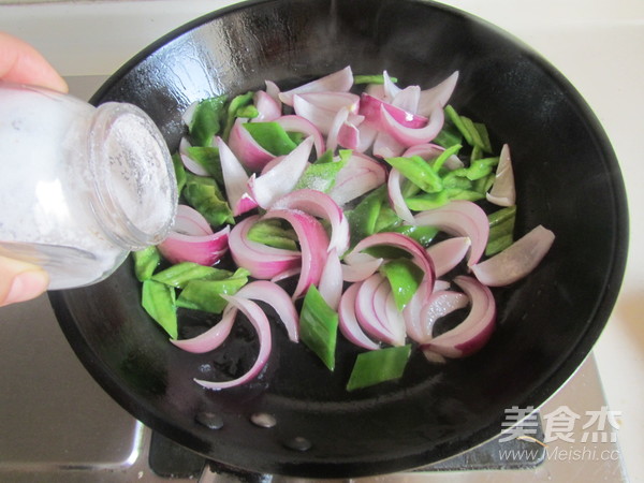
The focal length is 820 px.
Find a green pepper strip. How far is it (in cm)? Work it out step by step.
Position in the image: (319, 326)
Endpoints: (310, 286), (330, 369)
Apparent size = sqrt((330 - 310)^2 + (369 - 286)^2) = 85 px
Actual size: about 4.2 cm
Distance from the camera = focal length * actual size / apparent size = 820 * 4.2 / 85 = 40.5 cm
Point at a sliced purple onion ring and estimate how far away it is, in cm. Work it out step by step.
Position in the image: (262, 336)
Endpoints: (233, 386), (258, 305)
Apparent size = sqrt((258 - 233)^2 + (386 - 305)^2) = 85 px
Actual size: about 4.2 cm
Distance from the camera = focal length * actual size / apparent size = 820 * 4.2 / 85 = 40.5 cm
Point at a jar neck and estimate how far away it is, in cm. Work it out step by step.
Position in the image: (130, 176)
Endpoints: (115, 102), (144, 247)
Apparent size = sqrt((144 - 115)^2 + (247 - 102)^2) = 148 px
Actual size: about 6.0 cm
Distance from the camera = focal length * actual size / apparent size = 820 * 6.0 / 148 = 33.2 cm
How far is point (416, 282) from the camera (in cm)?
40.7
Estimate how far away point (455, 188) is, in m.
0.438
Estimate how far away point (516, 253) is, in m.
0.417
